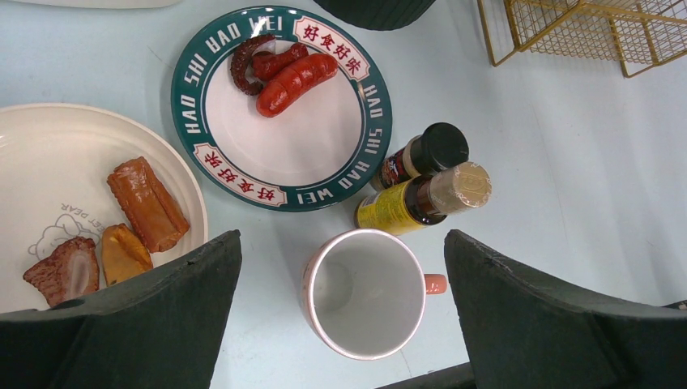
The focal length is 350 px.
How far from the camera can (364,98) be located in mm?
355

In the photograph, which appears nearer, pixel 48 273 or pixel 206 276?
pixel 206 276

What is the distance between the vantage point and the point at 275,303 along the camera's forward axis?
300mm

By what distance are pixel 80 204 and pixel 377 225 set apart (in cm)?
23.2

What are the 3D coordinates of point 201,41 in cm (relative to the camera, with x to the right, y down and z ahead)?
(-12.7, -13.4, 30.4)

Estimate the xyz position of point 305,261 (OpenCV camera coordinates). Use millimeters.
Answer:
(-37, 60, 315)

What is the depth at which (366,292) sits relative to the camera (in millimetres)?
292

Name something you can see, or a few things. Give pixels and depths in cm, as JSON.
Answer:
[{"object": "green-rimmed plate", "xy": [279, 130], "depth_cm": 32.7}, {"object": "pink mug", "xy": [364, 292], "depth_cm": 29.3}, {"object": "white plate", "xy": [49, 186], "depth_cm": 26.0}]

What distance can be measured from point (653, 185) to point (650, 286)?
14.5 centimetres

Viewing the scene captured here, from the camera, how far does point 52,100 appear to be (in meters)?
0.277

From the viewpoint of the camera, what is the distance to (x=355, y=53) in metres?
0.353

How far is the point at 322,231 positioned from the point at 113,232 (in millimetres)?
166

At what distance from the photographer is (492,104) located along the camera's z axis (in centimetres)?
42.5

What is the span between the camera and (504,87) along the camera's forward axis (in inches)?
17.17

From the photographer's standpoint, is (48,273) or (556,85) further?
(556,85)

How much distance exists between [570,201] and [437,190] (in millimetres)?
316

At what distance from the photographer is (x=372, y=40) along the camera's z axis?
0.387 m

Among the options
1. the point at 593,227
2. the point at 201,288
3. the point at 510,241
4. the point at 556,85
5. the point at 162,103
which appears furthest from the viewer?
the point at 556,85
